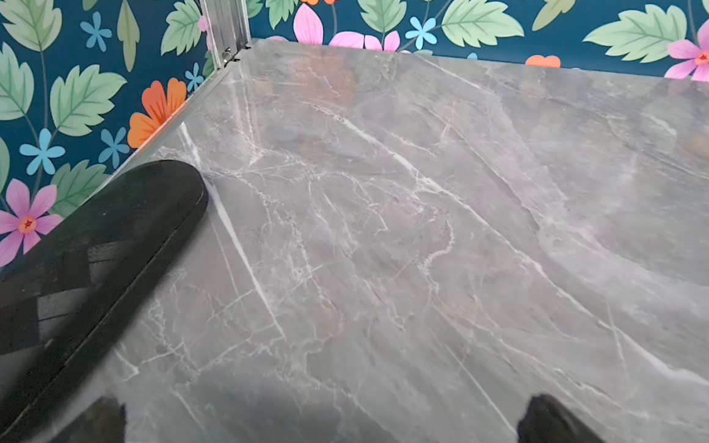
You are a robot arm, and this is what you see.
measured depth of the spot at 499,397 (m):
0.192
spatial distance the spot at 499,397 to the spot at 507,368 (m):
0.014
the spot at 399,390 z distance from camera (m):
0.193
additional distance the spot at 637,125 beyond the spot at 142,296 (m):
0.134
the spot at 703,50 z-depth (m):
0.370
